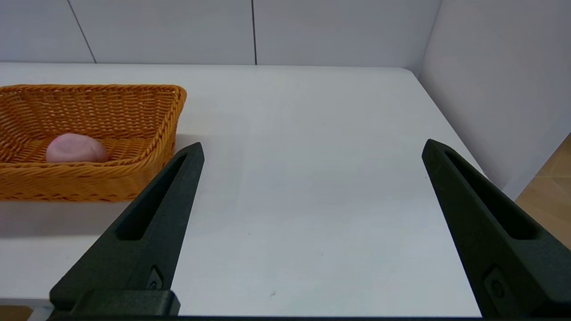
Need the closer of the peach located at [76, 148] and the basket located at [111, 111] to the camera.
peach
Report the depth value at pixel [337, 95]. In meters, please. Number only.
0.554
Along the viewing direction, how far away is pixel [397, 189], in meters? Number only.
0.357
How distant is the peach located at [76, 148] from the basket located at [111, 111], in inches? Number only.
3.8
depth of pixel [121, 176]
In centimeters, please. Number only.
28.8
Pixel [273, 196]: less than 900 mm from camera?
Yes
